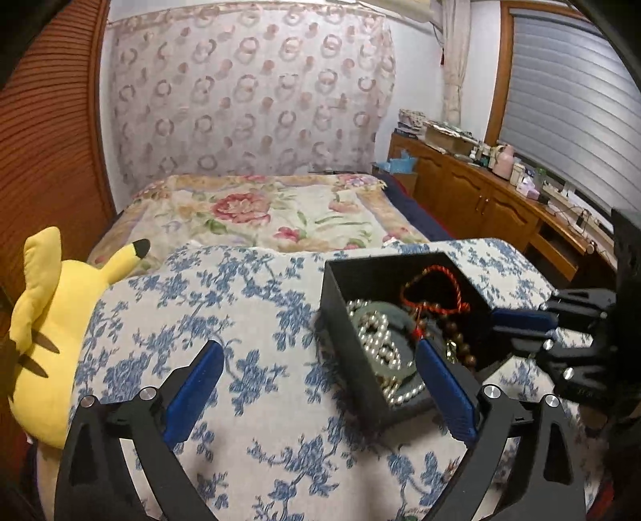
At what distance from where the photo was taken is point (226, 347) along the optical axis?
0.627 ft

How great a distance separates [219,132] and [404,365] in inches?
76.78

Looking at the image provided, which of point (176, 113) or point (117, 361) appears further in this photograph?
point (176, 113)

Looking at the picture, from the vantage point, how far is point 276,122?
5.354 feet

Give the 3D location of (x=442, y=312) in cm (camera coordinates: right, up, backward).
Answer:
(11.6, -3.8, -21.1)

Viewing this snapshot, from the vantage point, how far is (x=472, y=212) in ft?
4.316

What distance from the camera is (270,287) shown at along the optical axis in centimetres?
24.9

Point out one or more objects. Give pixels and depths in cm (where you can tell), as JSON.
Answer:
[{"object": "yellow plush toy", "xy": [52, 321]}, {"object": "floral cover", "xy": [261, 213], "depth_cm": 94.9}, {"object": "box", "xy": [345, 321], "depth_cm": 16.4}, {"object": "wooden sideboard", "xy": [481, 200], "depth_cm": 122.8}]

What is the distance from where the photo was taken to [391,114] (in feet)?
5.940

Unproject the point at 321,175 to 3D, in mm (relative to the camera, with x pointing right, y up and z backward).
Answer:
(7, 546, -1312)

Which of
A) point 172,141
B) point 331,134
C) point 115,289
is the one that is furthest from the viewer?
point 331,134

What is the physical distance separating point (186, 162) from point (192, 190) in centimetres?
83.6

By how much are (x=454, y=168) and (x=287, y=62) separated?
143.9 cm

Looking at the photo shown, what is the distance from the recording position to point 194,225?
2.727ft

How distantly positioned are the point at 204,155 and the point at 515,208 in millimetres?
2139

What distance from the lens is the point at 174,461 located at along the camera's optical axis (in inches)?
1.55

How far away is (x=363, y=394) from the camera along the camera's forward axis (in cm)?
14.3

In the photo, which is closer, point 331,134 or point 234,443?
point 234,443
